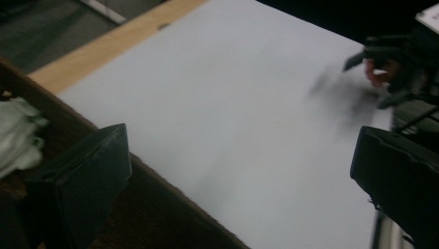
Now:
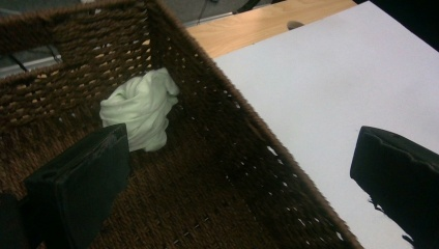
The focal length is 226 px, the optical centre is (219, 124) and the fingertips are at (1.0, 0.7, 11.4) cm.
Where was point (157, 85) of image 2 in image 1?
[8, 111]
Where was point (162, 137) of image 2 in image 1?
[32, 153]
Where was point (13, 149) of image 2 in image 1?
out of view
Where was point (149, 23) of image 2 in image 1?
out of view
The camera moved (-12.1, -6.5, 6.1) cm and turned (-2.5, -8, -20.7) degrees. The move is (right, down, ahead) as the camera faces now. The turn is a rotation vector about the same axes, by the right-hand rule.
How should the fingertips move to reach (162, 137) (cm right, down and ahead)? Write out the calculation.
In image 1: (32, 153)
Lens distortion: small
Corrected for the turn = (32, 153) rotated by (2.5, 8, 20.7) degrees = (82, 85)
Disparity in x = 82 − 162 = -80 px
Pixels from centre = 82 − 219 = -137 px
Depth = (focal length × move right − pixels from centre × move ahead) ÷ disparity = (226 × (-12.1) − (-137) × 6.1) ÷ (-80) = (-2734.6 − (-835.7)) ÷ (-80) = -1898.9 ÷ (-80) = 23.7 cm
Right of the camera = (x − centre x) × depth ÷ focal length = (162 − 219) × 23.7 ÷ 226 = -6.0 cm
Down from the camera = (y − centre y) × depth ÷ focal length = (137 − 124) × 23.7 ÷ 226 = 1.4 cm
From the fingertips = (right, down, depth) − fingertips = (-6.0, 1.4, 23.7) − (1.0, 0.7, 11.4) = (-7.0, 0.7, 12.3) cm
Between the fingers? no
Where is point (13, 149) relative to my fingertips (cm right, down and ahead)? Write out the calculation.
In image 1: out of view, so can't triangulate
Depth ≈ 22.3 cm
Right of the camera ≈ -20.6 cm
Down from the camera ≈ 2.5 cm
From the fingertips = (right, down, depth) − fingertips = (-20.6, 2.5, 22.3) − (1.0, 0.7, 11.4) = (-21.6, 1.8, 10.9) cm
Between the fingers? no
